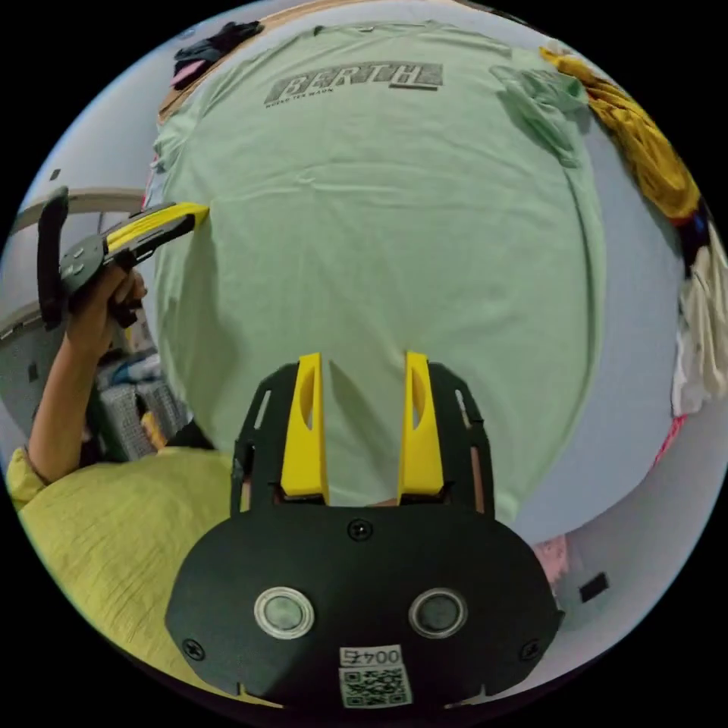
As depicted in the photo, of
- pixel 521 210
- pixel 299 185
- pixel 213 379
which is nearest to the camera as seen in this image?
pixel 521 210

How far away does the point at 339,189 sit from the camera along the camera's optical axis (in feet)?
0.573

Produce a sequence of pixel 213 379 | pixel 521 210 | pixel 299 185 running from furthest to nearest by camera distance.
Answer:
pixel 213 379
pixel 299 185
pixel 521 210

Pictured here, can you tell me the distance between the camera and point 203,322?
0.265 meters

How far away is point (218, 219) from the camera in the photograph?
0.682 ft

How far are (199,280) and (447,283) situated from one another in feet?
1.110

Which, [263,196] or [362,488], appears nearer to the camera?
[263,196]

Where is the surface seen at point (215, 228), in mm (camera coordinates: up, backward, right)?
(198, -213, -208)

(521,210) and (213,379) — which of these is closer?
(521,210)

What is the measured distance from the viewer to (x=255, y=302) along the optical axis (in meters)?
0.235

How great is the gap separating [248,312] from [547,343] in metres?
0.358

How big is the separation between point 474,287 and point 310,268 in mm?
170

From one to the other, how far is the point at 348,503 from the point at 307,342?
0.272 m

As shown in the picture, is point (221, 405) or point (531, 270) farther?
point (221, 405)

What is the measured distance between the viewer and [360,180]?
6.60 inches

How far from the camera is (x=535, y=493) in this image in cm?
25.1

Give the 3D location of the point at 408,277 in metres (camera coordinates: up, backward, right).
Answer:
(0.091, -0.195, 0.042)

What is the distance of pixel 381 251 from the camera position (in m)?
0.191

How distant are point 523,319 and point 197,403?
0.520m

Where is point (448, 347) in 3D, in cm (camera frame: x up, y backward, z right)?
(2.4, -20.9, 8.6)

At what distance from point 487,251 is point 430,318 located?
0.091 m

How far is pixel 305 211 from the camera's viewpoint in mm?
189

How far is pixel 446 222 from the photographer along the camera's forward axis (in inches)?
6.63
